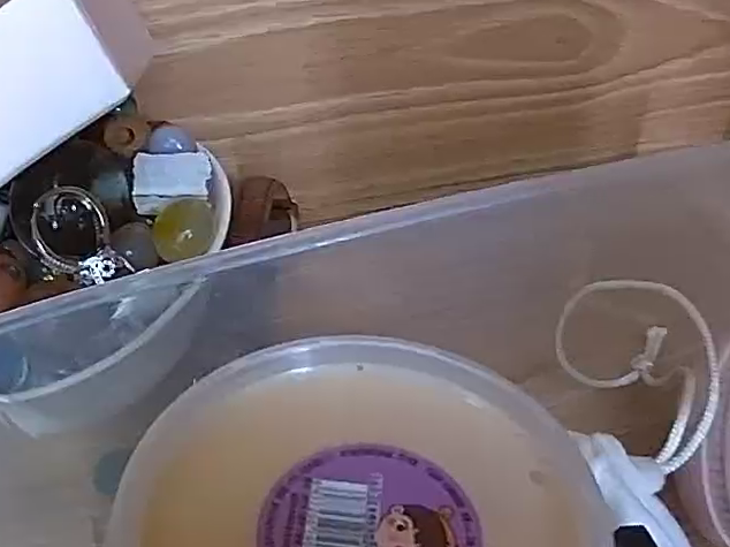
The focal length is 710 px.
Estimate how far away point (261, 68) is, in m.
0.213
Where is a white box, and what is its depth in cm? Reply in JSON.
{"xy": [62, 52], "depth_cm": 12.3}
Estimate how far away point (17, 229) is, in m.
0.153
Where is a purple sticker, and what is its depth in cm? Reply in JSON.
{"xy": [370, 536], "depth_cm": 8.7}
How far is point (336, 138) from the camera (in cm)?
24.1
